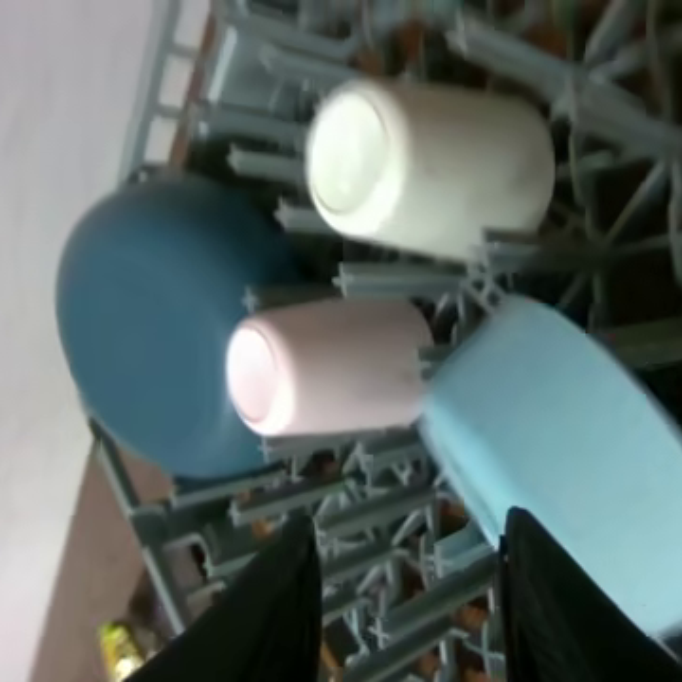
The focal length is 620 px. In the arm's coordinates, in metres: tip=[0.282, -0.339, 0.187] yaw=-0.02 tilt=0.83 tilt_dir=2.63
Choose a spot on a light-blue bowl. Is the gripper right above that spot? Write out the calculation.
Light-blue bowl: pixel (633, 512)
Where the gripper would land: (619, 464)
Error right in the picture ≈ 0.002 m
Error up in the picture ≈ -0.013 m
Picture right, in the arm's axes = (cos(yaw), sin(yaw)) = (cos(-0.02), sin(-0.02)) = (1.000, -0.020)
Picture up, in the arm's axes = (-sin(yaw), cos(yaw)) = (0.020, 1.000)
Move = error right × picture right + error up × picture up = 0.002 × (1.000, -0.020) + (-0.013) × (0.020, 1.000) = (0.002, -0.013) m
Goal = tip + move = (0.282, -0.339) + (0.002, -0.013) = (0.284, -0.352) m
Distance to move = √(0.002² + (-0.013)²) = 0.013 m
Lined up (within 0.02 m)? 0.013 < 0.02, so yes
